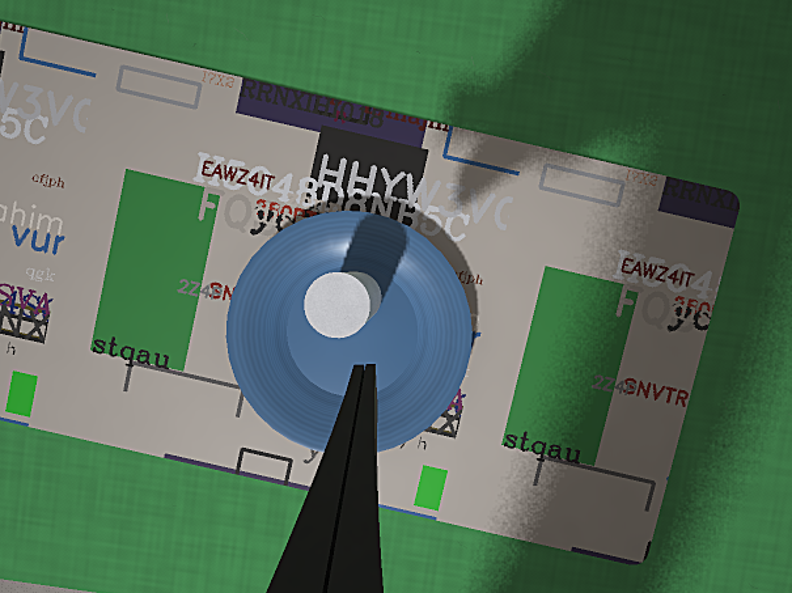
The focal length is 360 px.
Is the cylinder near [342, 303] to the gripper's left or to its right?
left
How far would the fingers have to move in a straight line to touch the plate near [394, 339], in cm?
10.1 cm
How far does the camera sit from the cylinder near [342, 303], in cm?
16.7 cm
What is the depth gap between the gripper fingertips and the spot at pixel [253, 204], along the approach direction only, in cm?
12.9 cm
What is the remaining forward travel for the fingers to reach the spot at pixel [375, 280], in cm?
10.4 cm
What's the planar correction from the current tool axis to the spot at pixel [253, 204], in cm?
left 8.0 cm and up 3.1 cm
In gripper-forward terms, how far away is the spot at pixel [28, 283] from the tips, in cm?
11.5 cm
